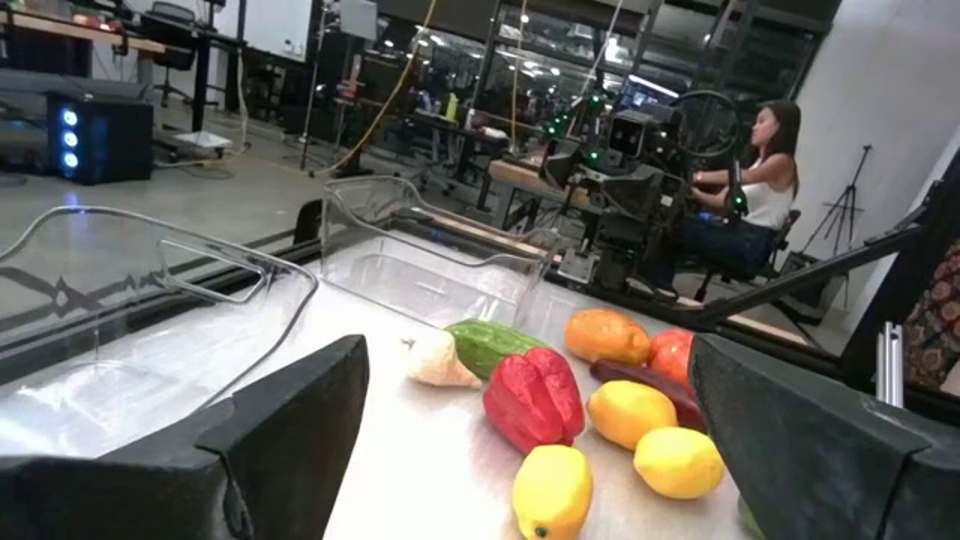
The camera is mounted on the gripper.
Input: If the picture were rotated 90 degrees to the right, would the red pepper at (x=531, y=396) sit above or below the lemon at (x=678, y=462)?
Output: Above
Input: If a bug swapped left and right in a detector, which object would it wrongly call the right one, the green cucumber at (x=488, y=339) or the lemon?
Output: The green cucumber
